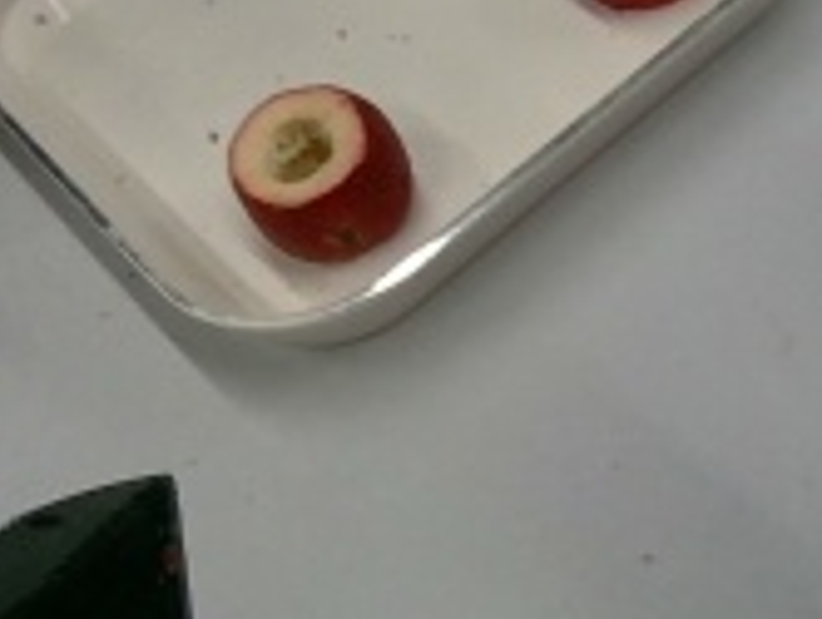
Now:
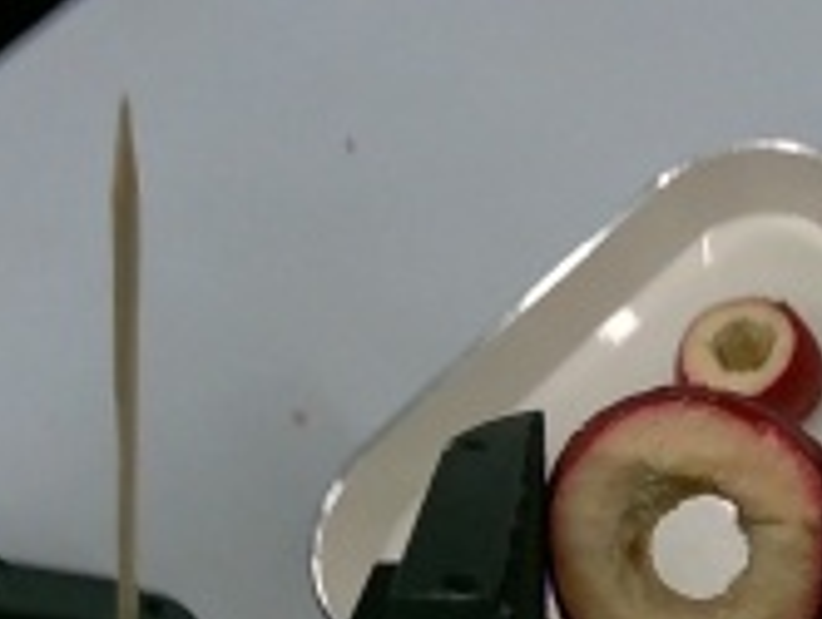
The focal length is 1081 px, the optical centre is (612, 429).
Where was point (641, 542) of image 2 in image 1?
moved
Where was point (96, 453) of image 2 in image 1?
out of view
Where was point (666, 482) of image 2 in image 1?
moved
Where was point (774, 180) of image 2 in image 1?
out of view
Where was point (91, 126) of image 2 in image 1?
out of view
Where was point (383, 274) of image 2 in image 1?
out of view
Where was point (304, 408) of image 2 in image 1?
out of view
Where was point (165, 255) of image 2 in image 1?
out of view
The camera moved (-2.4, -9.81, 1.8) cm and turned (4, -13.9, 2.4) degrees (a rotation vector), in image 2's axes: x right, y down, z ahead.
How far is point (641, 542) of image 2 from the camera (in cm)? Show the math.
Match in image 1: it moved, so can't triangulate
Estimated depth ≈ 8.6 cm
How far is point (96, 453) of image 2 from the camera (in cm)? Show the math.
Match in image 1: out of view, so can't triangulate
Estimated depth ≈ 31.0 cm
